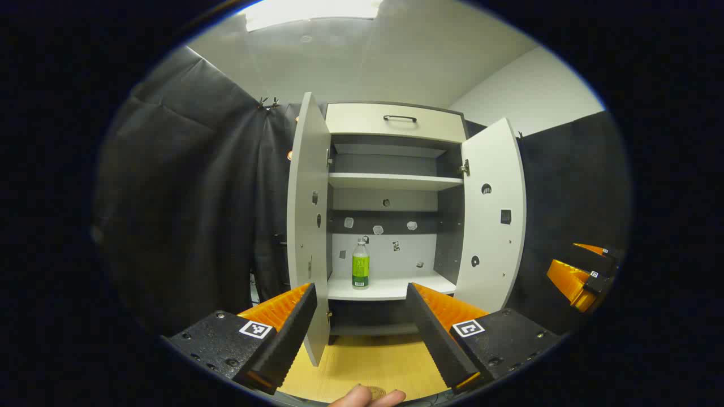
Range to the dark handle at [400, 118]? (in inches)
21.5 inches
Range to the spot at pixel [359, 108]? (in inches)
21.5 inches
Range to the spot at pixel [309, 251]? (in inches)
13.7 inches
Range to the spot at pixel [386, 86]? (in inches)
67.7 inches
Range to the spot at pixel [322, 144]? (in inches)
17.3 inches
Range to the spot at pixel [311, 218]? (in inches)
14.8 inches
